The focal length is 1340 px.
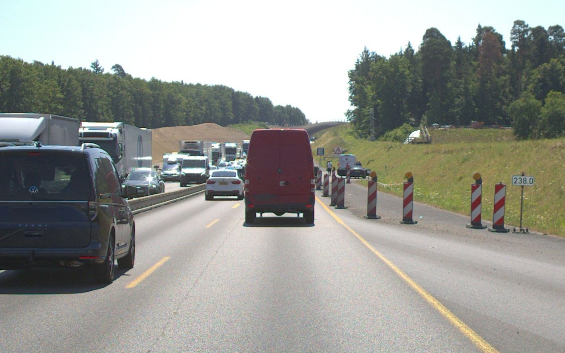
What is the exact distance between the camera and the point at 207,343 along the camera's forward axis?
1165 cm

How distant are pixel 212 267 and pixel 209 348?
8.71 meters

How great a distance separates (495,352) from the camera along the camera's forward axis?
11.2m

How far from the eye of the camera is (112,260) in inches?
645

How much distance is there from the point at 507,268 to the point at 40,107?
32609 mm

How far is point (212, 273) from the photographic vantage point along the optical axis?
1934 centimetres

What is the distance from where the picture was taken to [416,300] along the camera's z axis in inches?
615

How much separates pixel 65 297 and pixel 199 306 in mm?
1792

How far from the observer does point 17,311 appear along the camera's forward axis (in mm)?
14230

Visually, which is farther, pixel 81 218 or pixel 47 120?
pixel 47 120

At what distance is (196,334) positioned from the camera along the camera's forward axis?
485 inches

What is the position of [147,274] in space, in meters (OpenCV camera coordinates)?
(-1.94, 1.39, 19.17)

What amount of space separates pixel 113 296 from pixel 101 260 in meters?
0.52

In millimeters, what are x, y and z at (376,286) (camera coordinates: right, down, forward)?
(1218, 1417, 17345)

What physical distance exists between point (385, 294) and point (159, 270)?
15.0 ft

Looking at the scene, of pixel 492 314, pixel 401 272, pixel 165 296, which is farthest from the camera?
pixel 401 272

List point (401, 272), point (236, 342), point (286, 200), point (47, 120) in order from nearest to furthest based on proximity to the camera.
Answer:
point (236, 342), point (401, 272), point (286, 200), point (47, 120)

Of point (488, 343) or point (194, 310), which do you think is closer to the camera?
point (488, 343)

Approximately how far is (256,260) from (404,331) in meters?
9.48

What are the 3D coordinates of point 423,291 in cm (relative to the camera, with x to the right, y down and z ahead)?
(176, 143, 1671)

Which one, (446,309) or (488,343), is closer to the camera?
(488,343)

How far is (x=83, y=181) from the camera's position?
16.0 meters

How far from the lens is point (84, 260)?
15874mm
